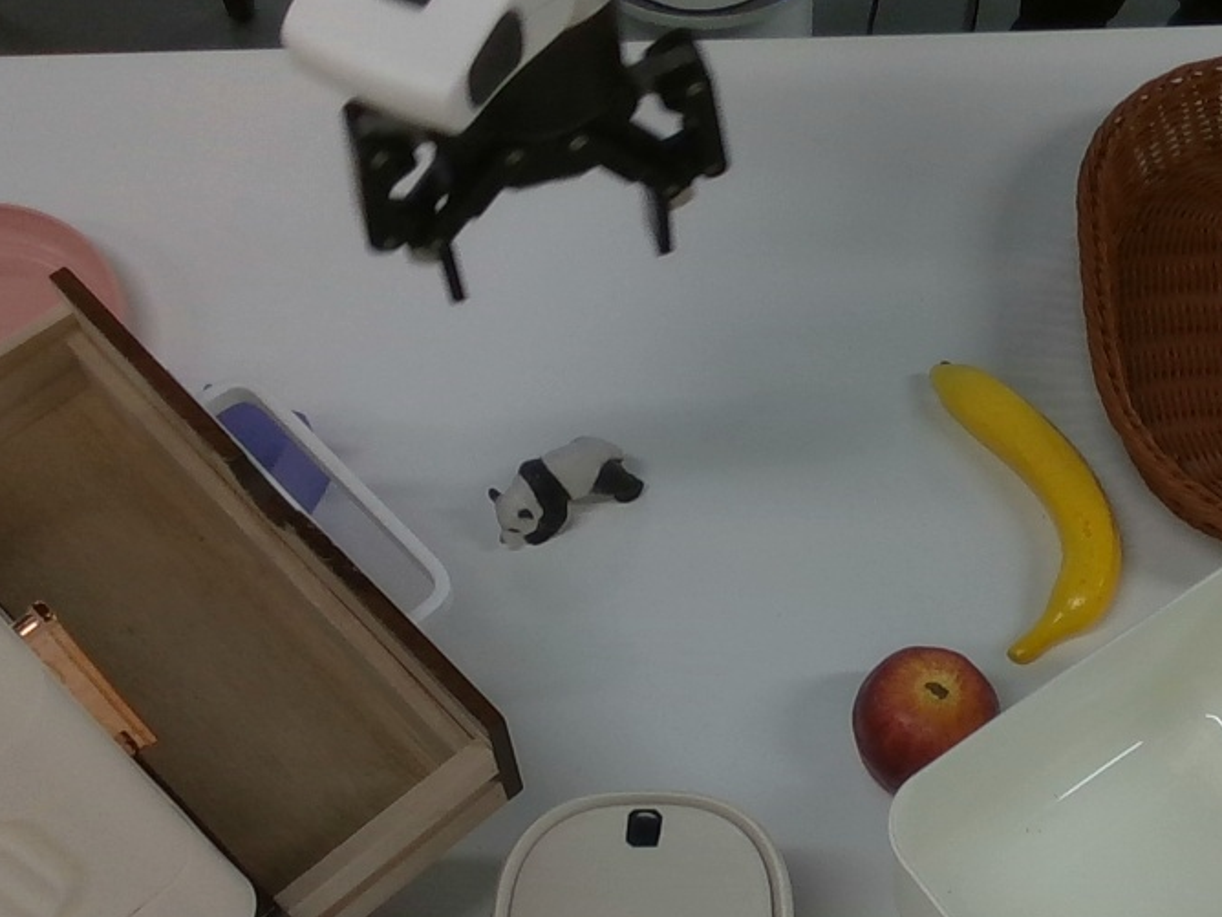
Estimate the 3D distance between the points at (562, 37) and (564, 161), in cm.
9.1
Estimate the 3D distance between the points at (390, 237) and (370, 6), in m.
0.150
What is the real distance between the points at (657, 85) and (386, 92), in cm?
15.2
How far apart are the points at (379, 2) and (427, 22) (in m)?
0.017
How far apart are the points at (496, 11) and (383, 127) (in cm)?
12.3
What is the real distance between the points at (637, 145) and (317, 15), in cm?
17.2
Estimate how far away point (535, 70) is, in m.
0.566
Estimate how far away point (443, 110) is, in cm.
50.7
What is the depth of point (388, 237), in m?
0.648
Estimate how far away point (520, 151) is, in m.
0.621
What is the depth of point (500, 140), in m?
0.623
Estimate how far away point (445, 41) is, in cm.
50.3
